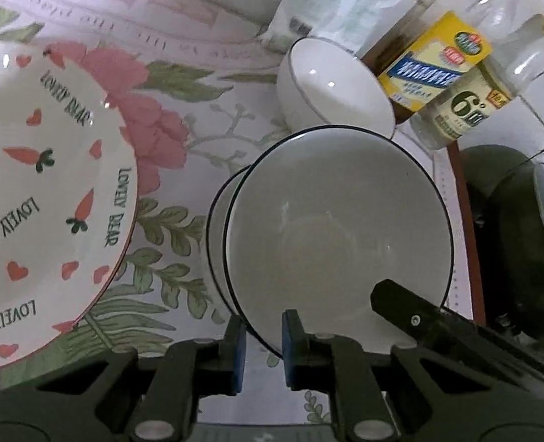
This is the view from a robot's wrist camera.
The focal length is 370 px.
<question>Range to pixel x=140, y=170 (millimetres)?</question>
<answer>248</answer>
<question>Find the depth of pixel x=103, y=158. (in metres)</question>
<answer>0.200</answer>
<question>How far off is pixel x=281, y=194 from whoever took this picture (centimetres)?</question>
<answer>18.3</answer>
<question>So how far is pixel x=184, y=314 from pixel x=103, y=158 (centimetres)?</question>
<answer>10.8</answer>
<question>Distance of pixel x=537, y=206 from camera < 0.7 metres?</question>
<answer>yes</answer>
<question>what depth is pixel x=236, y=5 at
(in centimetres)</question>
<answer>37.1</answer>
